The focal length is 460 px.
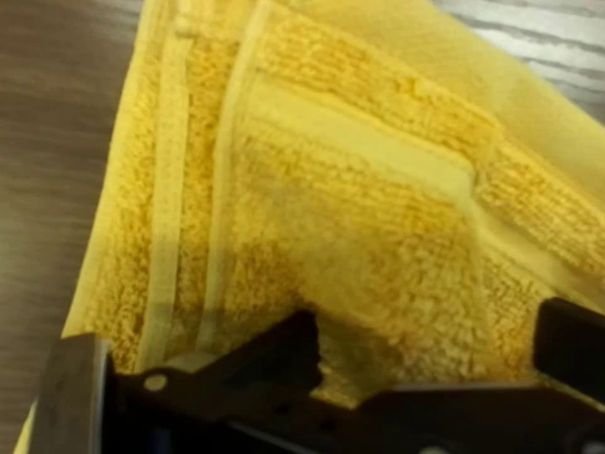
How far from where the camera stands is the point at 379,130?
0.126 meters

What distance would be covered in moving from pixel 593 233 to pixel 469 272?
37 millimetres

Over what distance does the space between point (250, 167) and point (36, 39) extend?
0.062m

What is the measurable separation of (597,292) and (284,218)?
0.302ft

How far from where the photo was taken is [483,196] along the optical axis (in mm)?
124

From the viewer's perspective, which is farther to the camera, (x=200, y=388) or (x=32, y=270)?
(x=32, y=270)

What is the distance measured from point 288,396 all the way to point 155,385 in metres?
0.028

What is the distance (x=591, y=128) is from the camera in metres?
0.121

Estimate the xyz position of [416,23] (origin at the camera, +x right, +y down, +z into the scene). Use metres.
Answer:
(0.031, -0.054, 0.121)

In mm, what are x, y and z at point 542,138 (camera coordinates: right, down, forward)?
(66, -25, 123)

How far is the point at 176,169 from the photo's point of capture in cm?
12.7

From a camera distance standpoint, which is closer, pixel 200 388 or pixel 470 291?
pixel 200 388

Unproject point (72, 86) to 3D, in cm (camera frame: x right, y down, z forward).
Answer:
(-5.9, -3.7, 12.6)

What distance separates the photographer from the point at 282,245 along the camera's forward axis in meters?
0.130

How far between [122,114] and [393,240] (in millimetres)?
79

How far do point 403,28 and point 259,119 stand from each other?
1.80 inches

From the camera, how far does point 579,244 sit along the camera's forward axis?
12.3 cm

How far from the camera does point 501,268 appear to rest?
12.6 cm

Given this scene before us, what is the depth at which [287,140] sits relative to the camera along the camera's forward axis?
4.92 inches

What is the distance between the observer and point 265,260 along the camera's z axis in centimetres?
13.1

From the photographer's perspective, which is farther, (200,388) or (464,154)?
(464,154)
